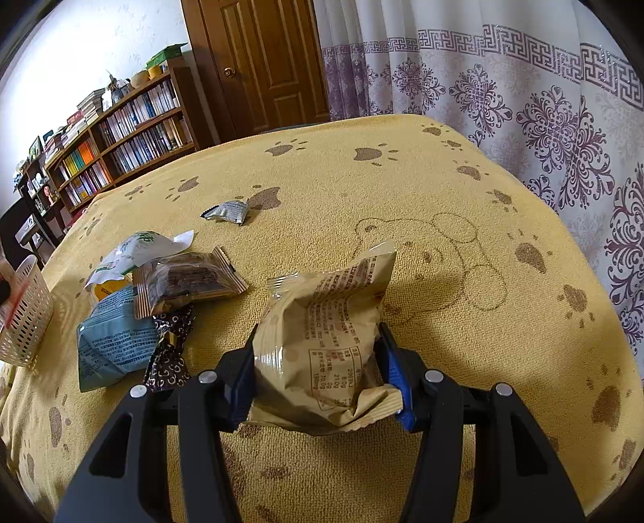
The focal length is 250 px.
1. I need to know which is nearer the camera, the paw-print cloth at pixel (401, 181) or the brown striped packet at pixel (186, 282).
The brown striped packet is the nearer one.
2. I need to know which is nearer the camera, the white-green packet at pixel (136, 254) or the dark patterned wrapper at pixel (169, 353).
The dark patterned wrapper is the nearer one.
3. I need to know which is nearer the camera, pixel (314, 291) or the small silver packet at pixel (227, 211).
Pixel (314, 291) is the nearer one.
